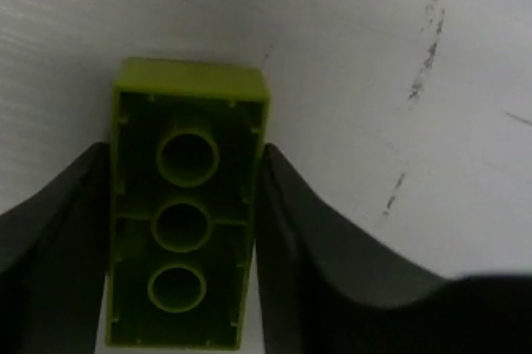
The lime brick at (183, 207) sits 1.4 centimetres from the gripper's fingertips.
